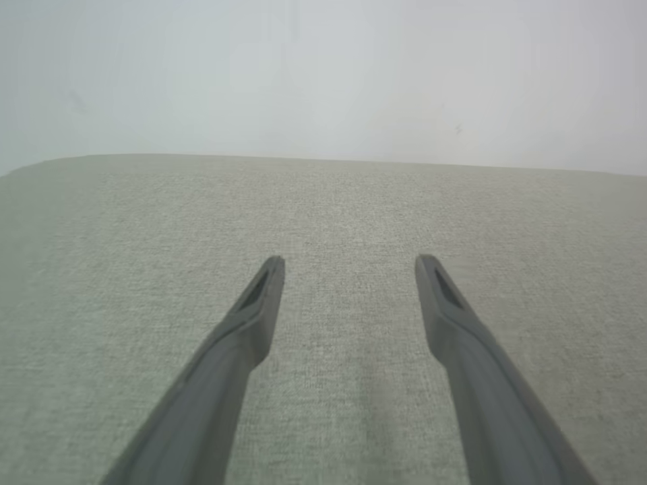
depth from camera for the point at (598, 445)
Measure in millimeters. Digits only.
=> 126
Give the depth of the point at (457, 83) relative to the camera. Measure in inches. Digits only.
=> 19.4
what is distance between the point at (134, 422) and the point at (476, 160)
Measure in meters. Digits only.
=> 0.591
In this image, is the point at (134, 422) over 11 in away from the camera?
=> no
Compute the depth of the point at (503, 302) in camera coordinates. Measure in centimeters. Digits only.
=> 18.7
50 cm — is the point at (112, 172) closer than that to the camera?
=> yes
